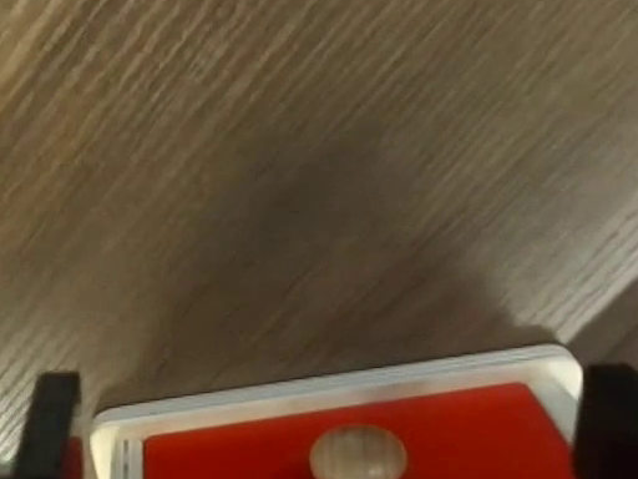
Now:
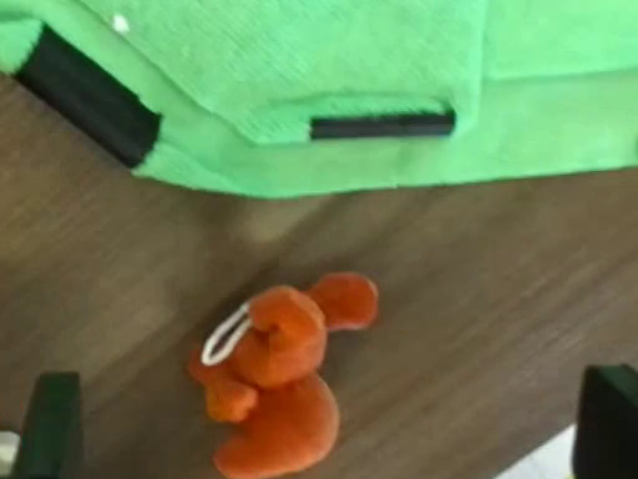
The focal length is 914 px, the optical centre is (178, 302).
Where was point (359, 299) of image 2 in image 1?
out of view
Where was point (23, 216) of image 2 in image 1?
[560, 59]
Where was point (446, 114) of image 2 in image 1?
out of view
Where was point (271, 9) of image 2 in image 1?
out of view
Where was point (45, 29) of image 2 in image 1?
out of view
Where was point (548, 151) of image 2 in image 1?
out of view
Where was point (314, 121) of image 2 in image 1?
out of view
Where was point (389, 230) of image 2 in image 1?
out of view
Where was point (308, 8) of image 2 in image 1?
out of view
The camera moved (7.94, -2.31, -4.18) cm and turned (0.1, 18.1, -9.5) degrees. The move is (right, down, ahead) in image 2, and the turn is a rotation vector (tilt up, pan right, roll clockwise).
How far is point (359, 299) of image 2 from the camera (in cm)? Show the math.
Match in image 1: out of view, so can't triangulate
Estimated depth ~ 32.4 cm
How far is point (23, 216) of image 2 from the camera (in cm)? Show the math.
Match in image 1: (560, 59)
Lens distortion: small
With the camera's turn undone = (560, 59) rotated by (-0.1, -18.1, 9.5) degrees = (283, 118)
Disparity in x = 283 - 23 = 260 px
Pixels from centre = 283 - 178 = 105 px
Depth = (focal length * move right - pixels from centre * move ahead) / disparity = (914 * 7.94 - 105 * (-4.18)) / 260 = (7257.16 - (-438.9)) / 260 = 7696.06 / 260 = 29.6 cm
